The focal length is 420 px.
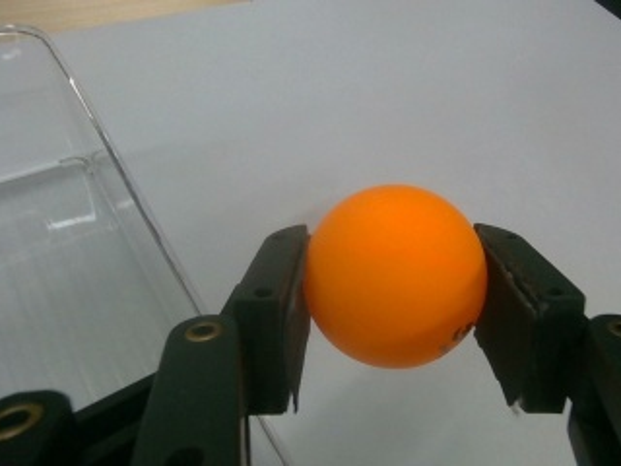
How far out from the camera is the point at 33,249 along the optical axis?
0.212 m

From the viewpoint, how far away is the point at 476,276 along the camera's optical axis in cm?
7.3

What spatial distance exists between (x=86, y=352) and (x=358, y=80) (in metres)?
0.249

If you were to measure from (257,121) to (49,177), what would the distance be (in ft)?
0.394

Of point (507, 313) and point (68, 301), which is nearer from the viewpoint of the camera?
point (507, 313)

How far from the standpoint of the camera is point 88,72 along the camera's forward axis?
0.278 meters

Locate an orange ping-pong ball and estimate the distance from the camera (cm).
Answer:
(394, 274), 6.9 cm

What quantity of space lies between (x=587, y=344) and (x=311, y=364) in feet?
0.506

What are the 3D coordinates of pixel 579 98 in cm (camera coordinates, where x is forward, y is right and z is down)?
(35.5, 24.2, -12.1)

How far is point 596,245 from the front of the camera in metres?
0.266

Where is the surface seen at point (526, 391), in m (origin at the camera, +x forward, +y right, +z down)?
(0.065, 0.035, 0.026)

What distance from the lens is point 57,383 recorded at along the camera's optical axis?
182 millimetres

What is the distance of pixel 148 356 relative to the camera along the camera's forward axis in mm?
193

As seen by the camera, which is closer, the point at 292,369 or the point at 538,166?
the point at 292,369

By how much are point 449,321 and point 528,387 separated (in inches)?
0.63

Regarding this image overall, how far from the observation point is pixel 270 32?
13.03 inches

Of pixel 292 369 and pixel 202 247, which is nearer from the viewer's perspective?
pixel 292 369

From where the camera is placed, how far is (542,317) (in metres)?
0.059
